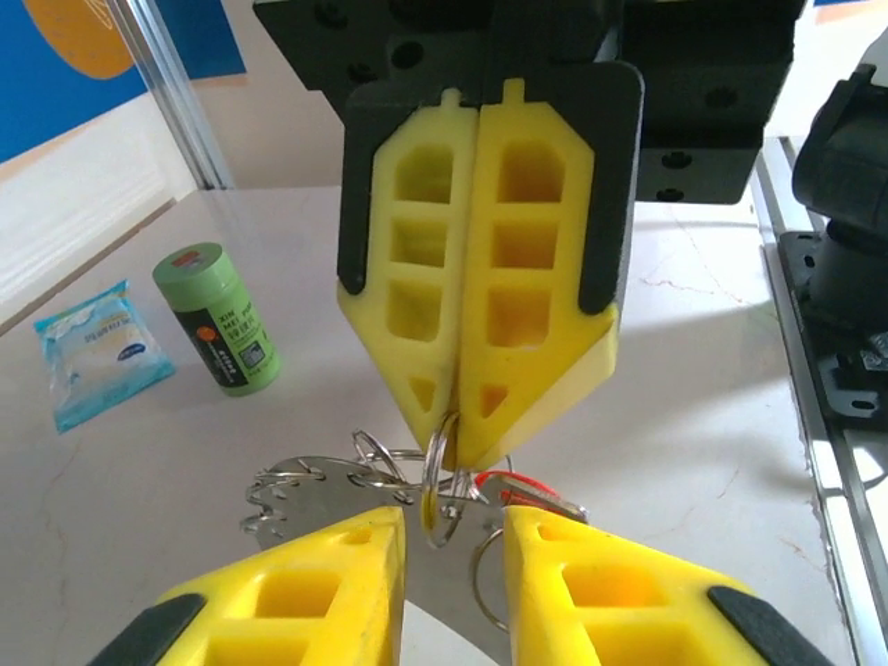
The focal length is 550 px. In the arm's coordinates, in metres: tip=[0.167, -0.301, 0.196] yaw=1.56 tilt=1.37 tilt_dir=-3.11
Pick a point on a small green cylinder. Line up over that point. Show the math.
Small green cylinder: at (218, 319)
Where the gripper would land: (482, 622)
Error right in the image ~ -0.180 m
Error up in the image ~ 0.244 m
Image right, in the arm's axes = (cos(yaw), sin(yaw)) = (cos(1.56), sin(1.56)) = (0.011, 1.000)
Image up, in the arm's axes = (-sin(yaw), cos(yaw)) = (-1.000, 0.011)
Move = error right * image right + error up * image up = -0.180 * (0.011, 1.000) + 0.244 * (-1.000, 0.011) = (-0.246, -0.177) m
Goal = tip + move = (0.167, -0.301) + (-0.246, -0.177) = (-0.079, -0.478) m
Distance to move = sqrt((-0.246)**2 + (-0.177)**2) = 0.303 m
Lined up before moving (within 0.02 m)? 0.303 >= 0.02, so no
